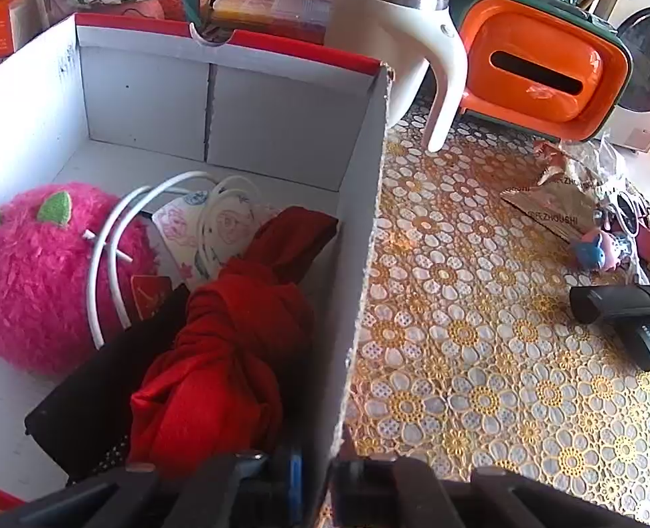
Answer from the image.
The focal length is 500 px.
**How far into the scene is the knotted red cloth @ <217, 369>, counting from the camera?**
15.6 centimeters.

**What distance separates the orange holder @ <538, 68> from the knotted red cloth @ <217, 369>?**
41.7 centimeters.

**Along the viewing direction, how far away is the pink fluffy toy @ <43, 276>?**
18.7 centimeters.

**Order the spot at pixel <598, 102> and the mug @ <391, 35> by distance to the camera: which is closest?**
The mug @ <391, 35>.

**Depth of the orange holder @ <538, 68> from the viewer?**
41.8 centimeters.

